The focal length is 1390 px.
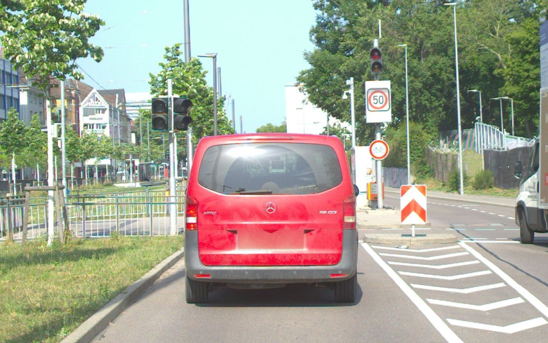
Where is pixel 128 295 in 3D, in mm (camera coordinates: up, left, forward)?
(-1336, 1581, 15122)

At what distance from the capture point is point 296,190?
14157 mm

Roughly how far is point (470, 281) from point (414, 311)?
4.07m

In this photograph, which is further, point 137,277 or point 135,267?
point 135,267

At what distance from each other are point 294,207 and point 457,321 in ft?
6.69

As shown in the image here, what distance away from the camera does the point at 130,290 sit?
613 inches

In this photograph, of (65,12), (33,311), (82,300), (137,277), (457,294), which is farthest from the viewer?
(65,12)

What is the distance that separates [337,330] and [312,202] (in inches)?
69.7

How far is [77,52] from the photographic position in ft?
86.4

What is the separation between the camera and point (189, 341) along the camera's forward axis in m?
12.1

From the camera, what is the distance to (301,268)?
14.2 metres

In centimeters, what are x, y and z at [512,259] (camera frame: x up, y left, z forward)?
(-140, -383, 2230)

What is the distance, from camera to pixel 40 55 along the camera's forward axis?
82.6ft

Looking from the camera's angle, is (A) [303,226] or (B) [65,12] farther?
(B) [65,12]

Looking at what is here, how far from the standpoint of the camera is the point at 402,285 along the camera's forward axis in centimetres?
1748

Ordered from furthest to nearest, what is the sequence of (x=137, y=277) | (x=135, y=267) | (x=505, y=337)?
1. (x=135, y=267)
2. (x=137, y=277)
3. (x=505, y=337)

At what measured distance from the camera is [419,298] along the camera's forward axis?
15.8 m

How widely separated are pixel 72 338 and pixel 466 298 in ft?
18.5

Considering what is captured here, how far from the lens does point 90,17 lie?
2554cm

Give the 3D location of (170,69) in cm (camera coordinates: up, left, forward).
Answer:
(338, 344, 4639)

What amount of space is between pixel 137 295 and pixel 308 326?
105 inches

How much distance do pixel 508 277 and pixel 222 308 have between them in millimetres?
5199

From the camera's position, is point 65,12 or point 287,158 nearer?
point 287,158
